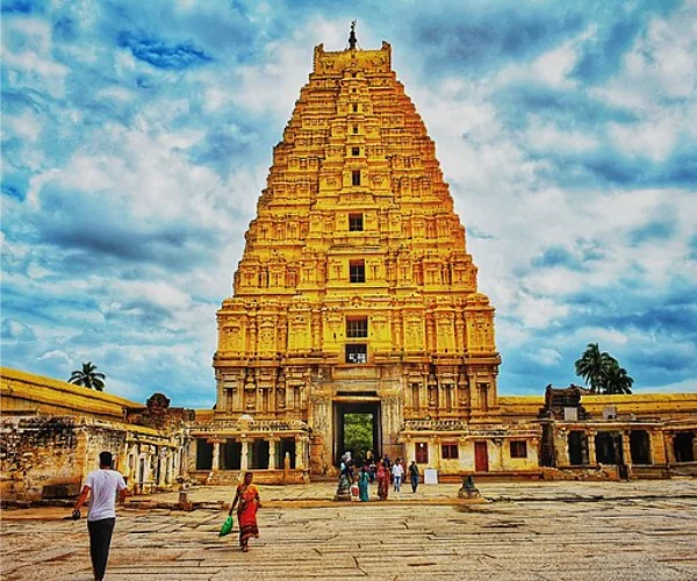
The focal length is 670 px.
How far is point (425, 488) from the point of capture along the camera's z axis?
104 ft

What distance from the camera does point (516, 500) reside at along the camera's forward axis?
78.7ft

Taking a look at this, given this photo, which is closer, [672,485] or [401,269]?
[672,485]

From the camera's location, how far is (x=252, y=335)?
46.0m

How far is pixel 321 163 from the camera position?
2058 inches

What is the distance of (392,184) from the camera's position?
5166cm

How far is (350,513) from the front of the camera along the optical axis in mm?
20391

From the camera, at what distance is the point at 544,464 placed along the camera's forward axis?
39.8 meters

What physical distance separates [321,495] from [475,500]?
277 inches

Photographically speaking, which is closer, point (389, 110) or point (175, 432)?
point (175, 432)

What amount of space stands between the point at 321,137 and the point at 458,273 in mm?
16091

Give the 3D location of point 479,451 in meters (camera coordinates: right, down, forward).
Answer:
(7.10, 8.74, 36.62)

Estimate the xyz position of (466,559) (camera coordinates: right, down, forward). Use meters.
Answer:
(1.98, 4.51, 11.31)

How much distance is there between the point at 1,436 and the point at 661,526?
1930cm

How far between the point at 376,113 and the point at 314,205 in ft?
34.8

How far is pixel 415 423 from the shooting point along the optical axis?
37.8 metres

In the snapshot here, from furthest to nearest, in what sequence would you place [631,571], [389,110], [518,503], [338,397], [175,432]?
1. [389,110]
2. [338,397]
3. [175,432]
4. [518,503]
5. [631,571]

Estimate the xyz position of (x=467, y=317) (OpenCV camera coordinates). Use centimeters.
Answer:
(810, 186, 4588)

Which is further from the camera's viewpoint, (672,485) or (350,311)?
(350,311)

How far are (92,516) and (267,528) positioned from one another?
8102 millimetres

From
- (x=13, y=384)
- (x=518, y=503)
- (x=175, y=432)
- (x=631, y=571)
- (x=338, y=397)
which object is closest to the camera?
(x=631, y=571)

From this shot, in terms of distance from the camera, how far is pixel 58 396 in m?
31.5

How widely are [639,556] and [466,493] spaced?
41.5 ft
